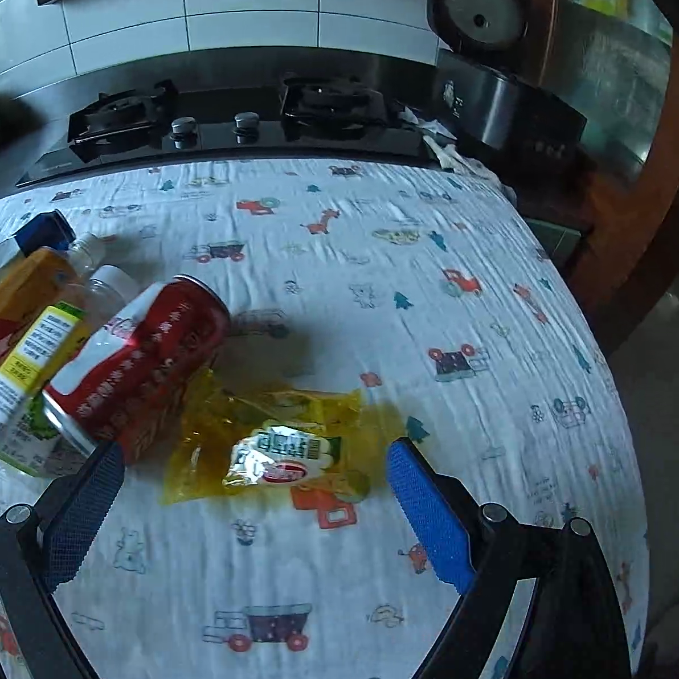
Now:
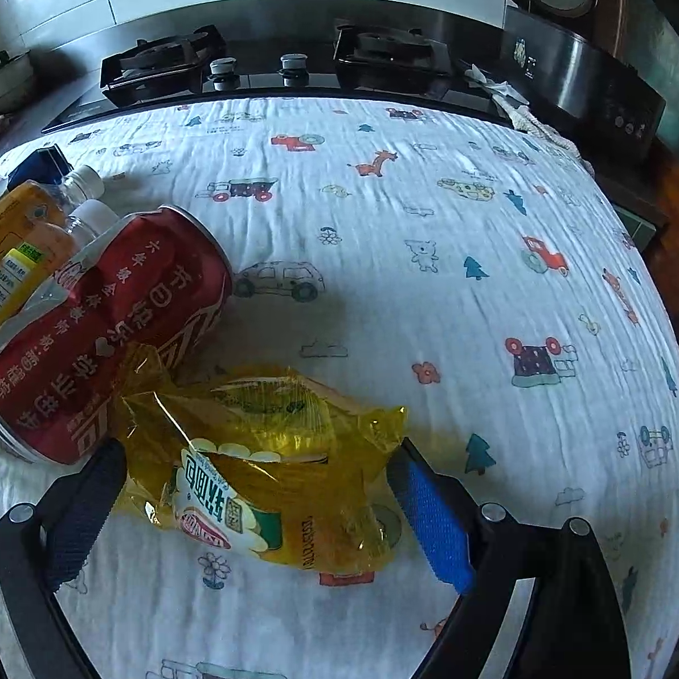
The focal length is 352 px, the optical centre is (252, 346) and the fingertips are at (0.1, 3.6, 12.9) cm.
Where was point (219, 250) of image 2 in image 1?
[223, 307]
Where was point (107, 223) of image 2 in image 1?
[128, 285]
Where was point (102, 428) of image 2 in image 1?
[153, 435]
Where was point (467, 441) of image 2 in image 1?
[406, 421]
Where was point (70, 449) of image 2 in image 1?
[132, 452]
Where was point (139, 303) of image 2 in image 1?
[178, 346]
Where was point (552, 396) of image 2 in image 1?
[469, 385]
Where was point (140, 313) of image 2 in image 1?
[180, 353]
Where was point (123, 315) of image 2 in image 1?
[169, 354]
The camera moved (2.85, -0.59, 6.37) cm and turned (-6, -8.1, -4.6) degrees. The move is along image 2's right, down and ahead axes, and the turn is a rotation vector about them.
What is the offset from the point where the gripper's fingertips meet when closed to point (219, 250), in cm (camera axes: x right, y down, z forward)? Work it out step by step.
Match in image 1: (223, 307)
Lens distortion: small
Without the rotation = (223, 307) rotated by (6, 8.1, 4.6) degrees = (278, 269)
Parallax in x = 278 - 219 = 59 px
Pixels from centre = 278 - 252 = 26 px
Depth = (focal length · move right - pixels from centre · move ahead) / parallax = (352 · 2.85 - 26 · 6.37) / 59 = (1003.2 - 165.62) / 59 = 837.58 / 59 = 14.2 cm
Right of the camera = (x - centre x) · depth / focal length = (219 - 252) · 14.2 / 352 = -1.3 cm
Down from the camera = (y - centre y) · depth / focal length = (250 - 346) · 14.2 / 352 = -3.9 cm
From the fingertips = (right, down, depth) - fingertips = (-1.3, -3.9, 14.2) - (0.1, 3.6, 12.9) = (-1.4, -7.5, 1.3) cm
Is that point where the fingertips would close? no
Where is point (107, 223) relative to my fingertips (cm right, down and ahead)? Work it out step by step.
Match in image 1: (128, 285)
Lens distortion: too large to triangulate
Estimated depth ≈ 17.1 cm
Right of the camera ≈ -7.9 cm
Down from the camera ≈ -6.7 cm
From the fingertips = (right, down, depth) - fingertips = (-7.9, -6.7, 17.1) - (0.1, 3.6, 12.9) = (-8.0, -10.3, 4.2) cm
Is that point where the fingertips would close? no
